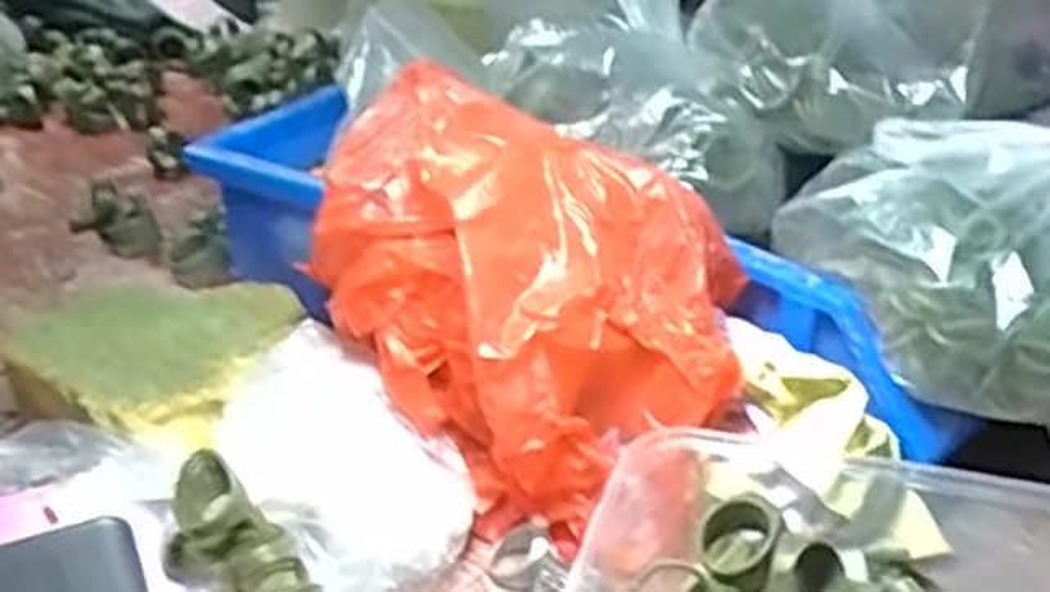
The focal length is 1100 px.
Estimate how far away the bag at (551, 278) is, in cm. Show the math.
Opposite edges: (383, 91), (705, 422)
Actual size ≈ 16.2 cm
Size in pixels = √((705 - 383)² + (422 - 91)²) = 462 px
Depth = focal length × actual size / size in pixels = 1100 × 16.2 / 462 = 38.6 cm
